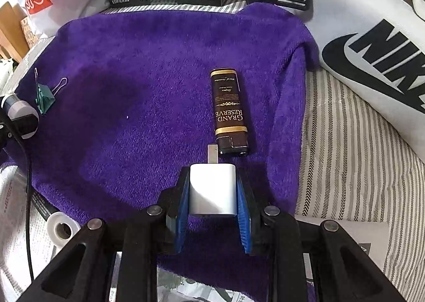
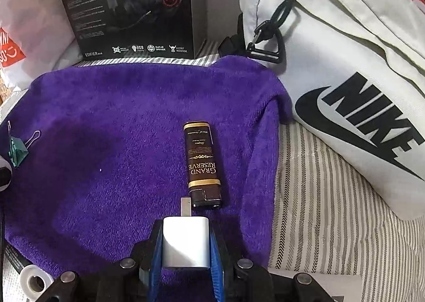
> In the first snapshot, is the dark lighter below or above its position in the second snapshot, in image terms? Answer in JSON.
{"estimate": "above"}
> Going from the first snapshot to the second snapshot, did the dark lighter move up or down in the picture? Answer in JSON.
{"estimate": "down"}
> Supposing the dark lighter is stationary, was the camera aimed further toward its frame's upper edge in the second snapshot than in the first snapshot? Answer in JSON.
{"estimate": "yes"}
